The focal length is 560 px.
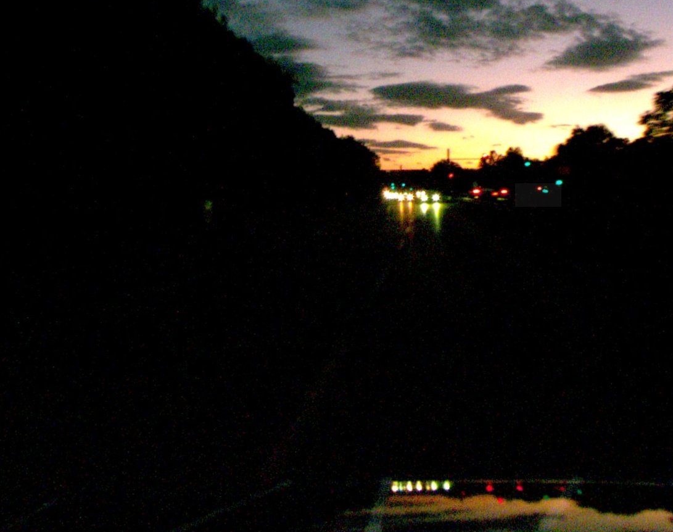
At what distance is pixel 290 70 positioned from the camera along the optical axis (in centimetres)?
6173

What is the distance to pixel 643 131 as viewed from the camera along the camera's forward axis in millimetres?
55651

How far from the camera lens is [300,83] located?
6200 cm

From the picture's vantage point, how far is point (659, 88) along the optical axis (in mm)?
55178
